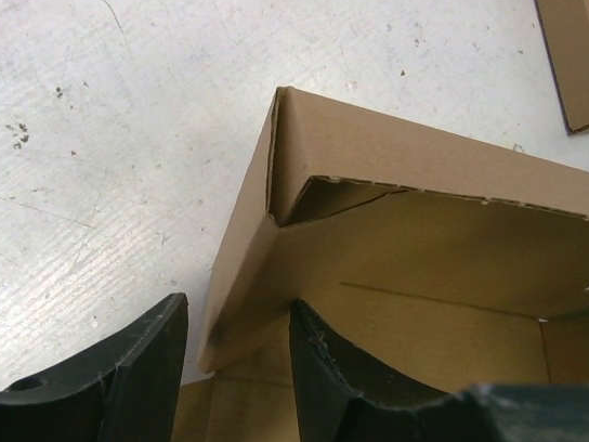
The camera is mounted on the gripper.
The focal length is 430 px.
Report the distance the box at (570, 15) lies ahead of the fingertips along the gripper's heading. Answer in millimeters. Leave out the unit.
186
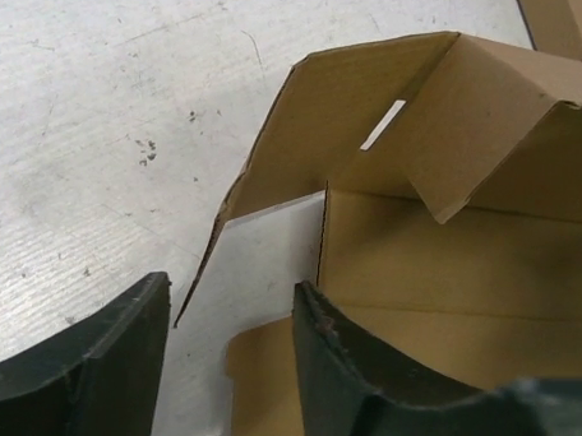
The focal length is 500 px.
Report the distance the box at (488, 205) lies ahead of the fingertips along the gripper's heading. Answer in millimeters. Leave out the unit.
81
